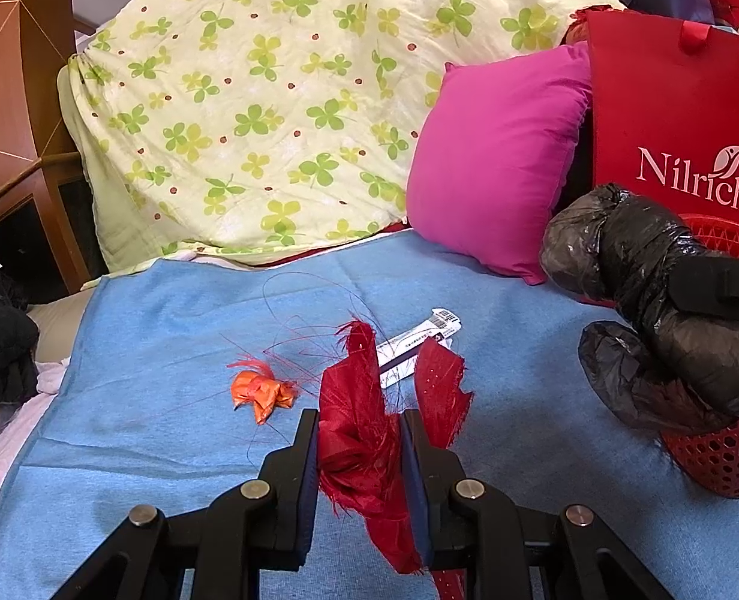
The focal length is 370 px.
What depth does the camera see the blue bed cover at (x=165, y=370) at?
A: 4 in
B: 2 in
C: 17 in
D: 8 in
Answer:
C
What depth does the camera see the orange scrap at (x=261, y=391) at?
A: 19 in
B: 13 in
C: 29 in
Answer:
B
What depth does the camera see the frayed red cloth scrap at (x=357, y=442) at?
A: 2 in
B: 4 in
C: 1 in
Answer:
B
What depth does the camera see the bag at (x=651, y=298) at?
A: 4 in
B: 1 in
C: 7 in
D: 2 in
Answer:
A
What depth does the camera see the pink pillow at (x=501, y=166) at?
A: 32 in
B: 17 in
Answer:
B
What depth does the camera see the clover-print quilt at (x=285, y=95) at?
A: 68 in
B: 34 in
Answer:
B
